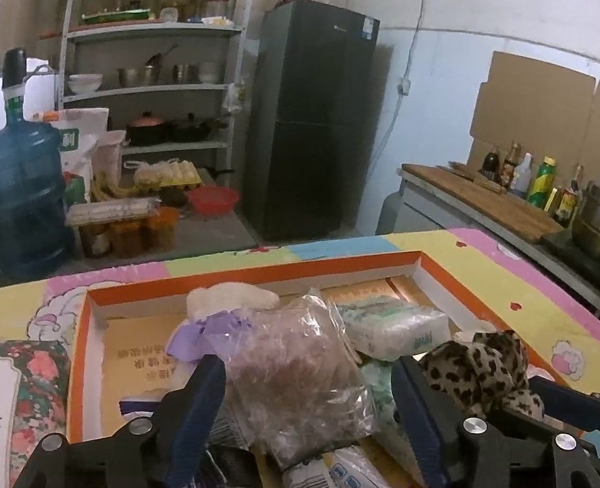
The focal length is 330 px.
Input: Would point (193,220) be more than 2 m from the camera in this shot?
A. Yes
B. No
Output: B
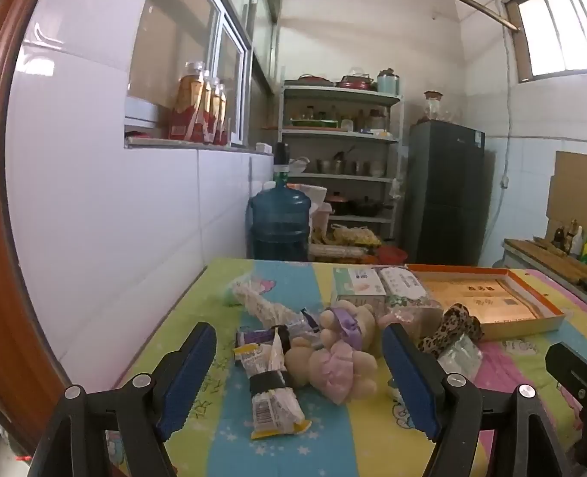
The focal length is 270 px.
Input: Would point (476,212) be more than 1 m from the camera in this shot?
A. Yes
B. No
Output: A
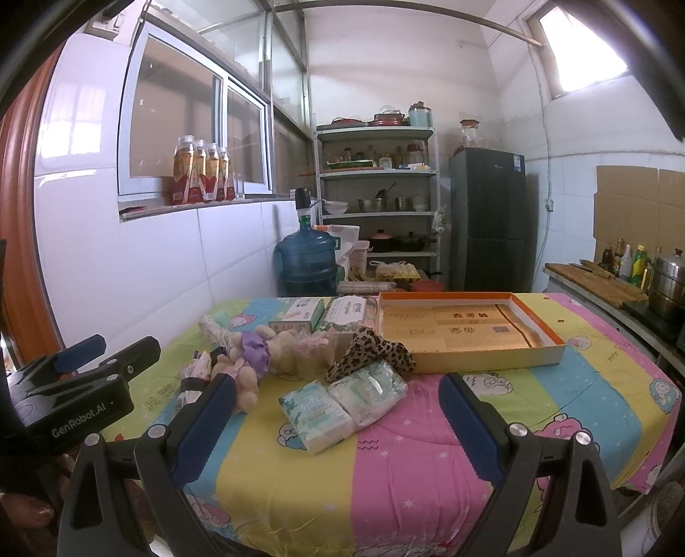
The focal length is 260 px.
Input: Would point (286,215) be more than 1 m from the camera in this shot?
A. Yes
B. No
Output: A
